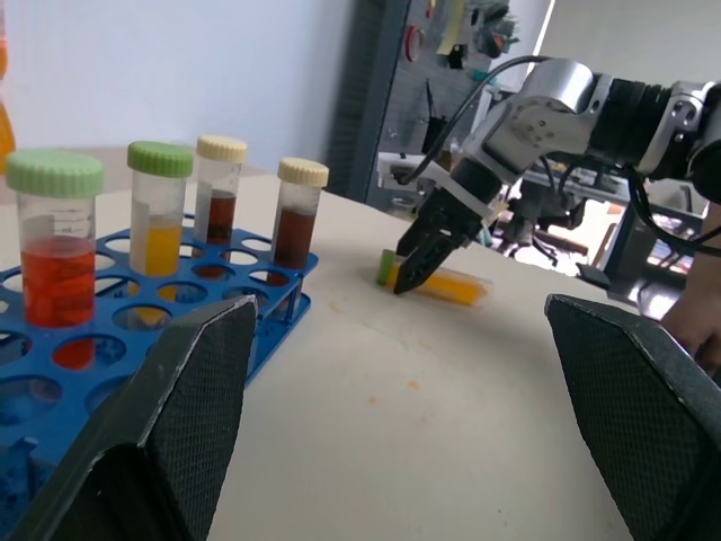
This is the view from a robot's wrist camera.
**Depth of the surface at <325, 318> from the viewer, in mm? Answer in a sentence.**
The camera sees the surface at <325, 318> at a depth of 356 millimetres.

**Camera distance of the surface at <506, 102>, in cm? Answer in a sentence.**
Relative to the camera, the surface at <506, 102> sits at a depth of 37.7 centimetres.

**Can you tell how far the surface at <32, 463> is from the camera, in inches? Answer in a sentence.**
From the lens, the surface at <32, 463> is about 5.7 inches away.

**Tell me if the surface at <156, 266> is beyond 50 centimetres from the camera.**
no

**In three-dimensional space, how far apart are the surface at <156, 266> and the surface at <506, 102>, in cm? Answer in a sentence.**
The segment joining the surface at <156, 266> and the surface at <506, 102> has a length of 30.5 centimetres.

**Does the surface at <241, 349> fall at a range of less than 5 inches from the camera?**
yes

